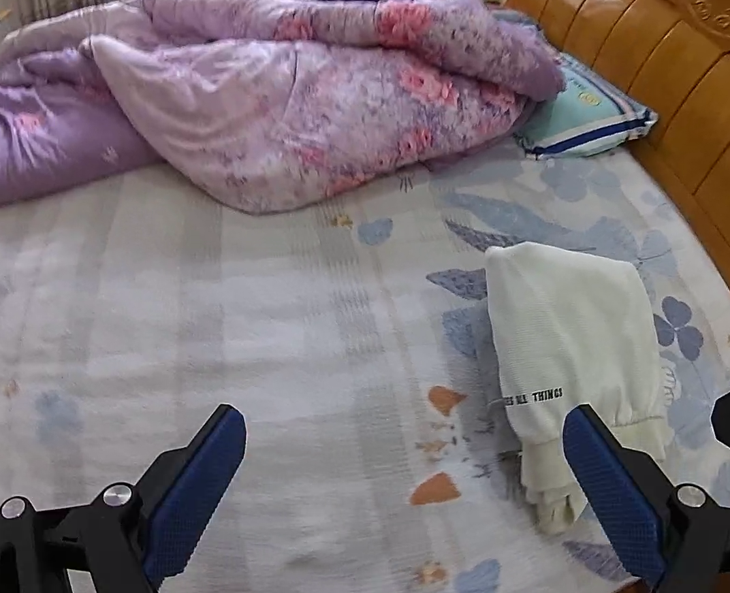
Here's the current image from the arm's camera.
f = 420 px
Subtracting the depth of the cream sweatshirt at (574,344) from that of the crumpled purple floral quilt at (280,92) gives 24.8 centimeters.
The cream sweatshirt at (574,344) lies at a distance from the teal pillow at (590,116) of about 70.6 centimeters.
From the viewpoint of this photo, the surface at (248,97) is 67.3 centimeters away.
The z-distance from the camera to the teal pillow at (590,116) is 84.2 centimeters.
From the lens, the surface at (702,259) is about 70.5 centimeters away.
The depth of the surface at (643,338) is 47.4 centimeters.
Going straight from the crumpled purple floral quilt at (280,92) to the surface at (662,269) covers 81.1 centimeters.
